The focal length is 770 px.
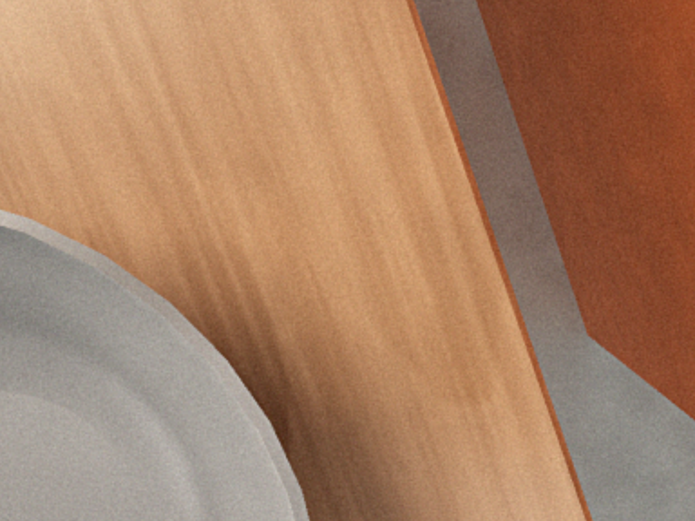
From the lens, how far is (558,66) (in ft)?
2.51

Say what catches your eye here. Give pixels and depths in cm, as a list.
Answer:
- bowl (57, 492): 21.3 cm

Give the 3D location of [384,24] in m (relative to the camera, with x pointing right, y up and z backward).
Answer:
(0.010, 0.060, -0.200)

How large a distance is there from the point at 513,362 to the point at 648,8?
36.9 cm

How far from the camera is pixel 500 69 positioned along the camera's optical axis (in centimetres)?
110.3

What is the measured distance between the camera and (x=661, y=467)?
1.15 m

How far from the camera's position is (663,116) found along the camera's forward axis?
52.3cm

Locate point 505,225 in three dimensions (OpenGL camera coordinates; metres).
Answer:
(0.236, 0.052, -1.133)

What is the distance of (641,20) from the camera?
0.51 meters

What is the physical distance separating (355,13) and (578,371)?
3.391ft

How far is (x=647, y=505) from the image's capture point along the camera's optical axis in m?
1.16

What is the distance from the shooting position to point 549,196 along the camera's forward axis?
3.479ft

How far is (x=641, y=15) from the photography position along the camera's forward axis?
502 millimetres
